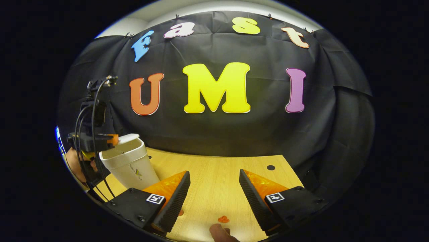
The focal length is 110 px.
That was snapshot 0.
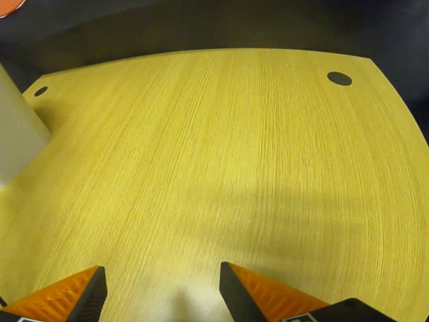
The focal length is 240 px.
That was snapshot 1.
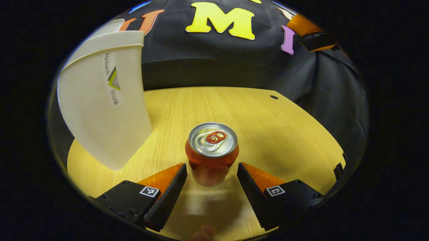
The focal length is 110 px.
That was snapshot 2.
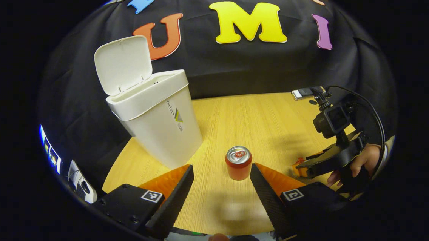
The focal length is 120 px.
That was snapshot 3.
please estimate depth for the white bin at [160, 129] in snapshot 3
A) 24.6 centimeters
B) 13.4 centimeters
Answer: A) 24.6 centimeters
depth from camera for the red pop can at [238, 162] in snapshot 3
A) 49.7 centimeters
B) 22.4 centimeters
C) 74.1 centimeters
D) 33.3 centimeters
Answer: B) 22.4 centimeters
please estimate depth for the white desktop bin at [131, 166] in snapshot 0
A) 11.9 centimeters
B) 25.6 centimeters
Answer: B) 25.6 centimeters
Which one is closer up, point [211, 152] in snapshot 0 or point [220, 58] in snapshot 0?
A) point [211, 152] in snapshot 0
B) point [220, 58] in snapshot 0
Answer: B) point [220, 58] in snapshot 0
